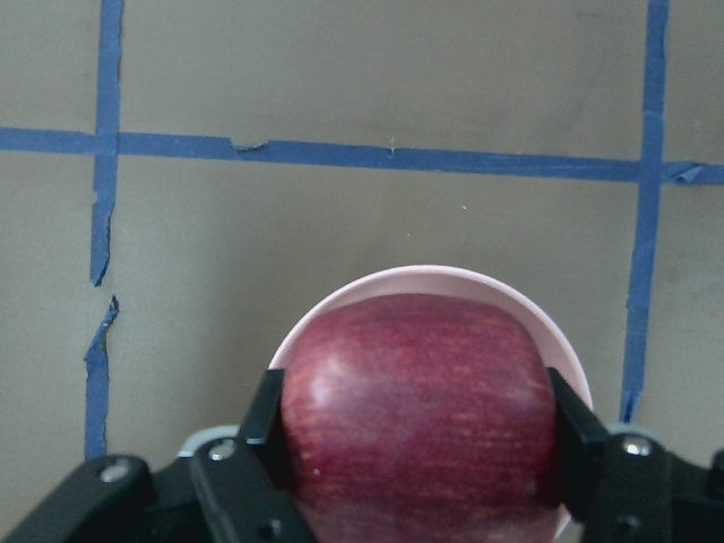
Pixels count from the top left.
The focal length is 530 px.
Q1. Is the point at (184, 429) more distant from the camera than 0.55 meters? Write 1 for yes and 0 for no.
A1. 0

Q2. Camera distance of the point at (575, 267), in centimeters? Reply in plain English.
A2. The distance from the camera to the point at (575, 267) is 24.1 centimeters.

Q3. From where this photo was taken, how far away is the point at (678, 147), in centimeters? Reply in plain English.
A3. The point at (678, 147) sits 24.0 centimeters from the camera.

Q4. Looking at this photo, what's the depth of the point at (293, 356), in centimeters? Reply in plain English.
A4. The distance from the camera to the point at (293, 356) is 14.3 centimeters.

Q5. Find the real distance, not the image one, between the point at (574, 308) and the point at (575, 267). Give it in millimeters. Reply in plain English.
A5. The distance from the point at (574, 308) to the point at (575, 267) is 19 millimeters.

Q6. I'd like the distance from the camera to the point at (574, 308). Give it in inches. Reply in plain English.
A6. The point at (574, 308) is at a depth of 9.5 inches.

